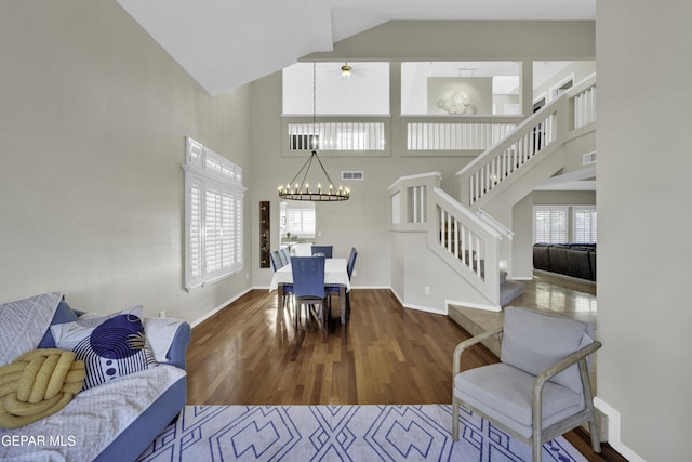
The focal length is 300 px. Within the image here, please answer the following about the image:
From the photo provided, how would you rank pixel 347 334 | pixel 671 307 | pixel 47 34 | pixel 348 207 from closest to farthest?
1. pixel 671 307
2. pixel 47 34
3. pixel 347 334
4. pixel 348 207

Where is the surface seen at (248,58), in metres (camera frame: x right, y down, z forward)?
(-1.33, -2.35, 4.15)

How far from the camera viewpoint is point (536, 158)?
5.59 meters

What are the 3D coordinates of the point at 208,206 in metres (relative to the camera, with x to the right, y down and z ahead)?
(-2.11, -0.38, 4.65)

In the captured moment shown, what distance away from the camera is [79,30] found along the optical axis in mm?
2395

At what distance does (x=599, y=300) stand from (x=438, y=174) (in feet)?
9.95

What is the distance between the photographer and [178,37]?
3.43m

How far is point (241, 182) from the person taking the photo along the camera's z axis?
20.2 ft

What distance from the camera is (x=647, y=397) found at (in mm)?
1629

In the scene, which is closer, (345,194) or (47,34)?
(47,34)

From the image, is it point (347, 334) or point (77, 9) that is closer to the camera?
point (77, 9)

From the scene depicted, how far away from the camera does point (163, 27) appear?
325cm

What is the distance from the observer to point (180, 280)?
3889mm

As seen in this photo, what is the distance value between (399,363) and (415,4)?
14.7 ft

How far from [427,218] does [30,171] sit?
441 centimetres

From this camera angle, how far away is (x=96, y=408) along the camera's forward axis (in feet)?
5.00

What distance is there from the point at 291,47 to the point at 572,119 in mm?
5016

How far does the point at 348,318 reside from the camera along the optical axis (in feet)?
15.0

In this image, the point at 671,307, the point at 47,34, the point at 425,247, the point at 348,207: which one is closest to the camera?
the point at 671,307

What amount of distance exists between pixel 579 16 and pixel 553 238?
23.5 feet

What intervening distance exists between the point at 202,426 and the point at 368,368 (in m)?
1.47

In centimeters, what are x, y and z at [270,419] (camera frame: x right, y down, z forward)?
(-54, 134, 217)

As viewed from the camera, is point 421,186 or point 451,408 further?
point 421,186
